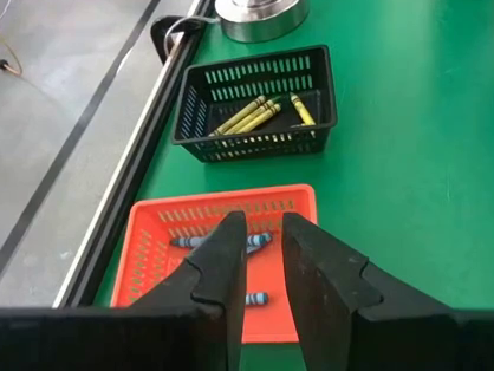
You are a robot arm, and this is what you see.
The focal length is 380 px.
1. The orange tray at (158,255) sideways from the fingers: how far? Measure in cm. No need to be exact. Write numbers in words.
left: seven centimetres
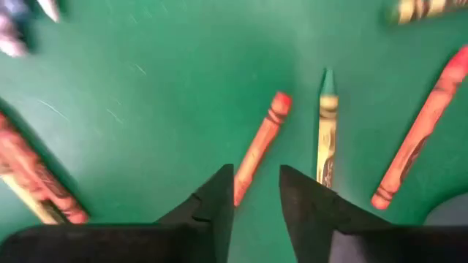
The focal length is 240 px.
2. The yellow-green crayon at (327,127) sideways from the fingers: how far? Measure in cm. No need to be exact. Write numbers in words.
right: four centimetres
